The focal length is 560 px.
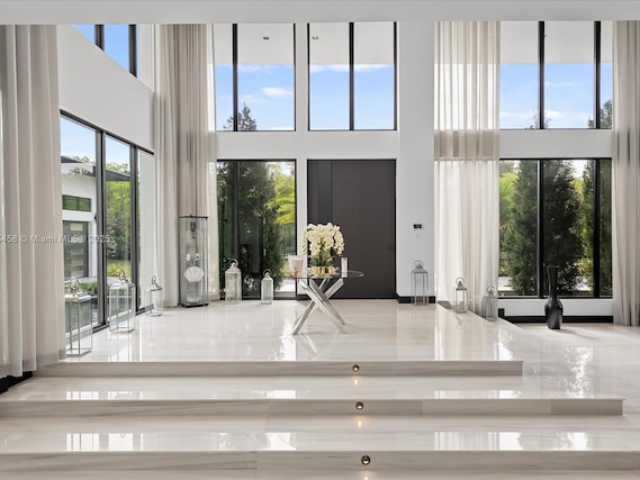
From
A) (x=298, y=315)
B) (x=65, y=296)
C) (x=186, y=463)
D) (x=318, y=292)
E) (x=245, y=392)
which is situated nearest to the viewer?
(x=186, y=463)

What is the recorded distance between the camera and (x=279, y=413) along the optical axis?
409 centimetres

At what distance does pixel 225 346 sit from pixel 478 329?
2.96 m

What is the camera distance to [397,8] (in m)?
3.43

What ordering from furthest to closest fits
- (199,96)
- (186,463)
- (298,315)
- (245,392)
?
(199,96) → (298,315) → (245,392) → (186,463)

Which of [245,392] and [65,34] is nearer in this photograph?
[245,392]

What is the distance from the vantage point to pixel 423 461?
136 inches

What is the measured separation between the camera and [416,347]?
5.35 meters

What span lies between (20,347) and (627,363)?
580 centimetres

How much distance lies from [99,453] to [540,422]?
2965mm

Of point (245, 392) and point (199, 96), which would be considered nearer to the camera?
point (245, 392)

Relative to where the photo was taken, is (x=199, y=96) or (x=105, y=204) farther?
(x=199, y=96)

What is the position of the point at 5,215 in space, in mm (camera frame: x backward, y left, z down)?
(-4340, 2439, -192)

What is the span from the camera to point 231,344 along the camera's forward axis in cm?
557

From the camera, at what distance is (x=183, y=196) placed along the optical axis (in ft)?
29.1

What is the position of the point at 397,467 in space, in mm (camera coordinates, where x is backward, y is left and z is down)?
(-3452, -482, 1411)

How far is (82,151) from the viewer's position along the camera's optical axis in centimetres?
626

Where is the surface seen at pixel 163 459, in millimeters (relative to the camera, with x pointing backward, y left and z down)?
(-3468, 970, 1362)

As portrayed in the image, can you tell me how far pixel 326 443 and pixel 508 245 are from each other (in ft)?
21.2

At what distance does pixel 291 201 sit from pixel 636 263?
557 cm

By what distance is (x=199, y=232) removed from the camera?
853 centimetres

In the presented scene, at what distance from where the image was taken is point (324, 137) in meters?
9.16

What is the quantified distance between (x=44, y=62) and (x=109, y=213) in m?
2.55
